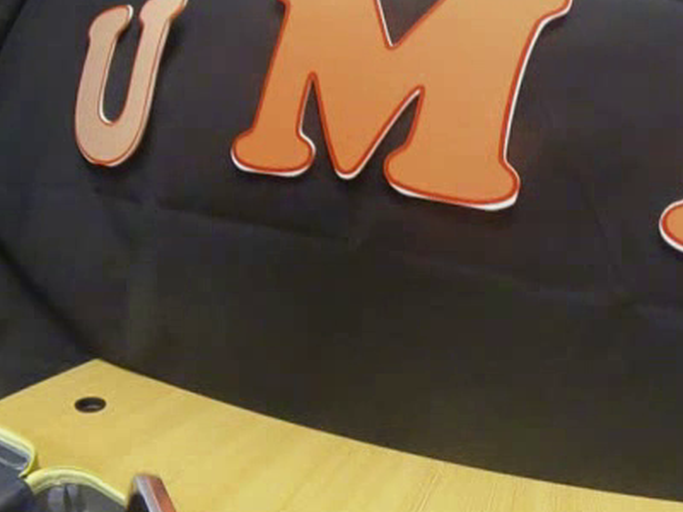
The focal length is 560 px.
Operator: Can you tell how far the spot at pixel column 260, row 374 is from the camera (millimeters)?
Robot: ~754 mm.
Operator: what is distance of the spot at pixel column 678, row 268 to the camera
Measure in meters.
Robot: ~0.482 m.
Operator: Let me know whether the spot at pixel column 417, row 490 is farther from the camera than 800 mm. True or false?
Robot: False.
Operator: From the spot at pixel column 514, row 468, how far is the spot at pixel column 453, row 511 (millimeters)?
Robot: ~118 mm.
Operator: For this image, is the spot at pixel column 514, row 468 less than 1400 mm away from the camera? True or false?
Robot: True.
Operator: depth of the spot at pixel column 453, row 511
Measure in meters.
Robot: ~0.553 m.
